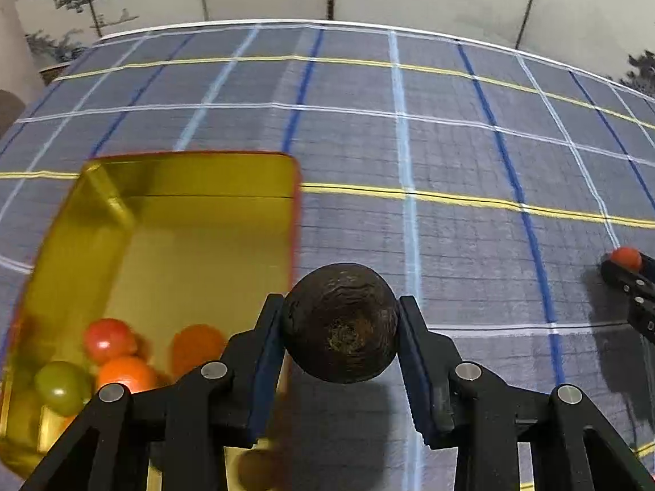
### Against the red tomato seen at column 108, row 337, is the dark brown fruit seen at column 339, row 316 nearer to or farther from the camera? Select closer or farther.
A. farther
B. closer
B.

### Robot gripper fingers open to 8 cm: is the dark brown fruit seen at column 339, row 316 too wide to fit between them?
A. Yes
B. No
B.

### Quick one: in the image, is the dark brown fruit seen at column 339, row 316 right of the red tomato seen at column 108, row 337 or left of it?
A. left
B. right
B.

